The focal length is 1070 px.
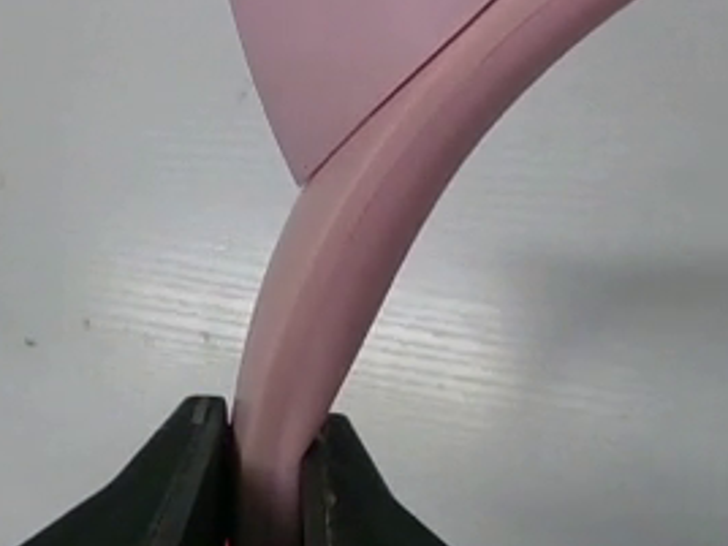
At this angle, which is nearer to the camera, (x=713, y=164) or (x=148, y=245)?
(x=713, y=164)

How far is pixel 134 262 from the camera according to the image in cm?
42.3

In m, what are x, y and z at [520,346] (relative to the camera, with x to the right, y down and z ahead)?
(0.056, 0.027, 0.389)

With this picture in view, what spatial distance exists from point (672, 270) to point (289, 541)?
0.938ft

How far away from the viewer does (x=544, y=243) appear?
0.39m

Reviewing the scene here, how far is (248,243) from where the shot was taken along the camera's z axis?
1.362 ft

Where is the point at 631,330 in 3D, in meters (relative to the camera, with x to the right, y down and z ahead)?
(0.094, 0.020, 0.383)

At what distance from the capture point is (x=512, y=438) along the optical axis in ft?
1.26

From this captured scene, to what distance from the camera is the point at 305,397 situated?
124mm

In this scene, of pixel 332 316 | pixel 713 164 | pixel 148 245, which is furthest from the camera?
pixel 148 245

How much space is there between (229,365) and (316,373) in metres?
0.29

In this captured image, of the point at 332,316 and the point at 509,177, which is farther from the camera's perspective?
the point at 509,177

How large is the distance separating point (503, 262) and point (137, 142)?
15.5 cm

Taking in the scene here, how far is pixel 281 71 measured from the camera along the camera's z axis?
14.0 cm

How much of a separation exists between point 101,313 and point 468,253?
0.15 metres

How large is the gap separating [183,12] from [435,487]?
21.5 centimetres

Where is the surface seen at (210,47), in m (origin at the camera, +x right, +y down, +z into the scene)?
(-0.062, -0.091, 0.430)

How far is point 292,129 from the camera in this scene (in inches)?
5.39

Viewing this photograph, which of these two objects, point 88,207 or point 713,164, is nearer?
point 713,164

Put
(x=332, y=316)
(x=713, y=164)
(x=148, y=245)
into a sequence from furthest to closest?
(x=148, y=245), (x=713, y=164), (x=332, y=316)

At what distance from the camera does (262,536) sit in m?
0.12

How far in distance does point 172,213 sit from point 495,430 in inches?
5.98

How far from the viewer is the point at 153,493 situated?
108 mm
